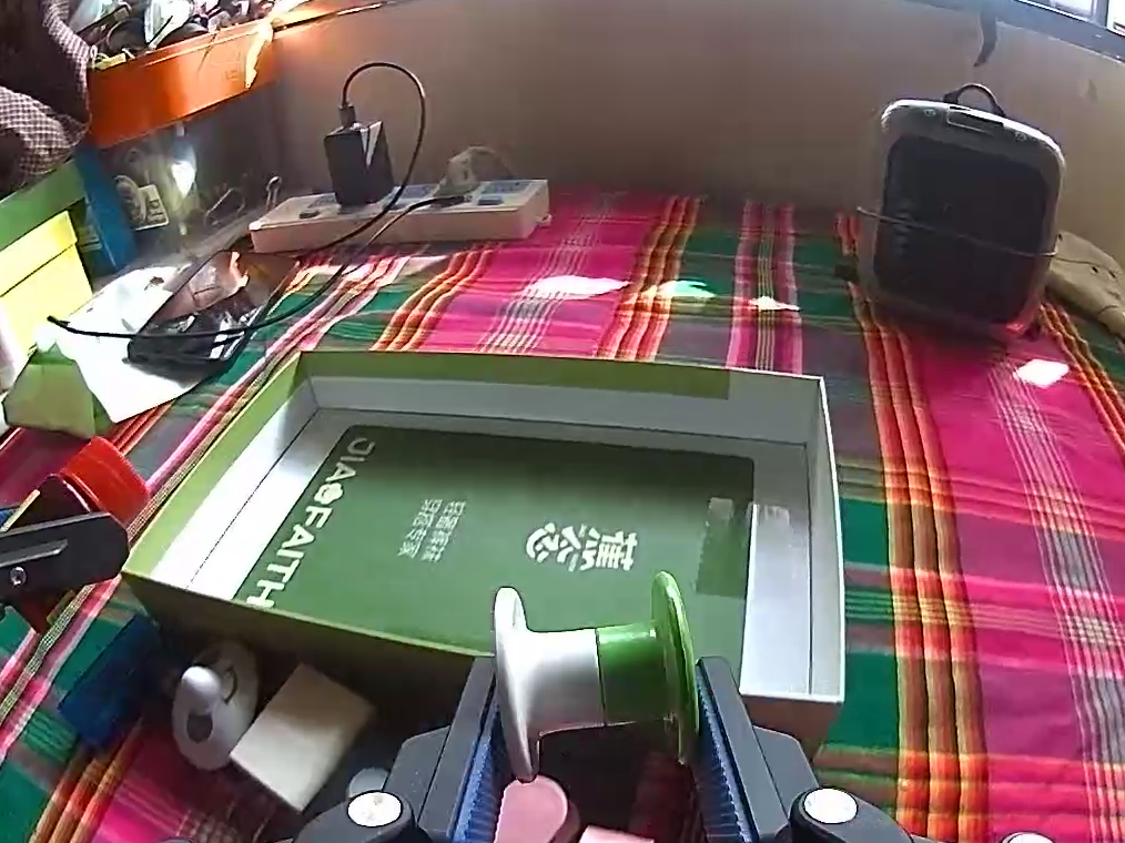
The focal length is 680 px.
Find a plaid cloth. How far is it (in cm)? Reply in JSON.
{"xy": [1074, 656], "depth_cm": 19.7}
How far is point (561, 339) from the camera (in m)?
0.359
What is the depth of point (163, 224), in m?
0.558
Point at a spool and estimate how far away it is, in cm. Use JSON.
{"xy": [618, 671], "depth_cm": 10.6}
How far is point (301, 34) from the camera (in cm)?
54.8
